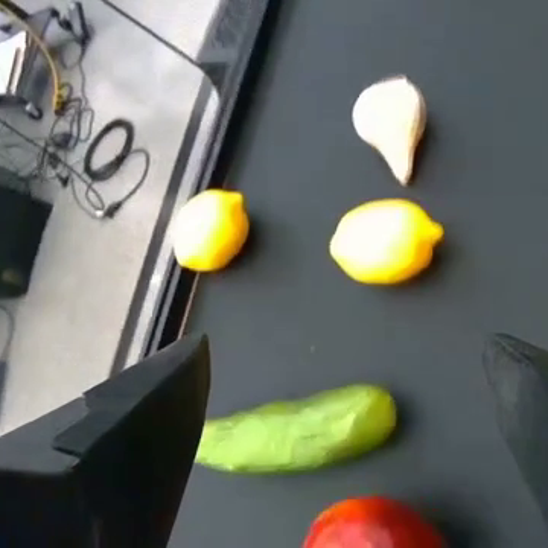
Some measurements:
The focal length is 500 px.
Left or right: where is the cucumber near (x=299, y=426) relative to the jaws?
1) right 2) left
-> 2
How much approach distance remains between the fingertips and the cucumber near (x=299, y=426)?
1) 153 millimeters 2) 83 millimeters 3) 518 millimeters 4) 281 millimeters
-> 1
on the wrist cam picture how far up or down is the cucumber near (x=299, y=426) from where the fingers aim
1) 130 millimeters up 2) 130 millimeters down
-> 2
